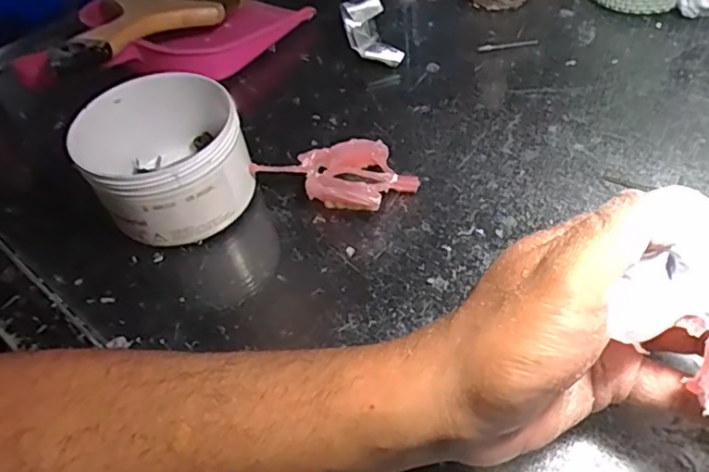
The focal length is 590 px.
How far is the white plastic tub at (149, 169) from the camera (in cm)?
35.5
